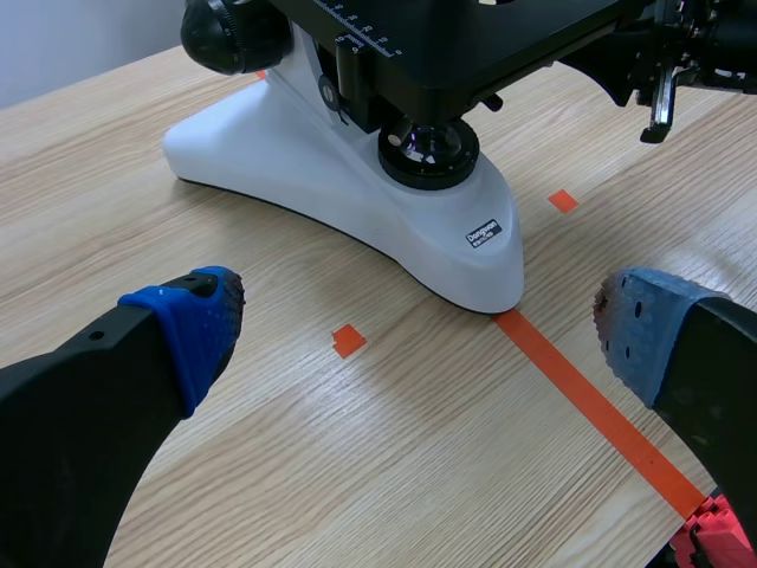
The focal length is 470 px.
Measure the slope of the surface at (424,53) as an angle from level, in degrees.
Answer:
3 deg
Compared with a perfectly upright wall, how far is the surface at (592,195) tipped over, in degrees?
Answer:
90 deg
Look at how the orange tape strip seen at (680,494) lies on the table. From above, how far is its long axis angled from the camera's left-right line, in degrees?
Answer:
53 deg
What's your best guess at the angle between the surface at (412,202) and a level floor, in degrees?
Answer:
31 deg
